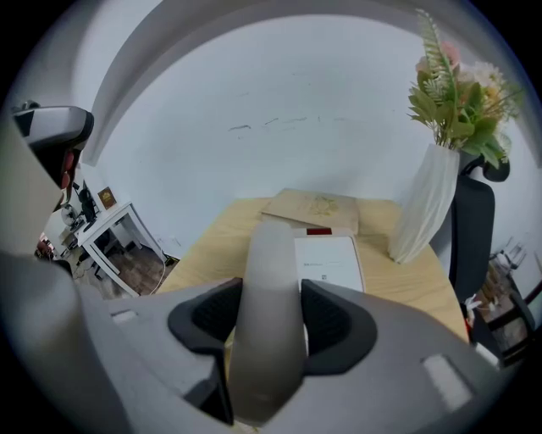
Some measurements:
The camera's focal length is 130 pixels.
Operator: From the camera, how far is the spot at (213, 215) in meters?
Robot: about 0.606 metres
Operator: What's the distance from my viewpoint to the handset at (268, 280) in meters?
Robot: about 0.096 metres
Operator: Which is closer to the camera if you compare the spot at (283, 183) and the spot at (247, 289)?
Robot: the spot at (247, 289)
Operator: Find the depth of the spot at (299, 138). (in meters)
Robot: about 0.338 metres
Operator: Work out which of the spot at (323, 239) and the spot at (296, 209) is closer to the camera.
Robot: the spot at (323, 239)
